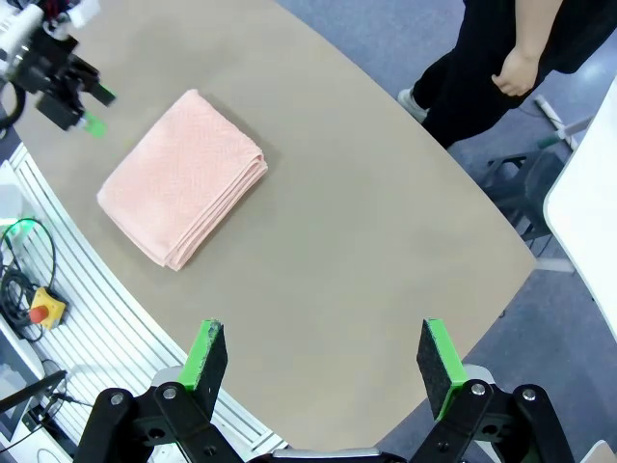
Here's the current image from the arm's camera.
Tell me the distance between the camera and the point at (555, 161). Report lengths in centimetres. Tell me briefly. About 112.0cm.
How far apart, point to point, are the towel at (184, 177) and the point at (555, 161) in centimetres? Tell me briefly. 132.8cm or so.
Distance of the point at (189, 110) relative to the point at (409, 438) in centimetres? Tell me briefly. ~169.1cm
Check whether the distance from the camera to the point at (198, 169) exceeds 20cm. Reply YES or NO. YES
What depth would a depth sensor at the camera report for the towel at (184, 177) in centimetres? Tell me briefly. The depth is 53.9cm.
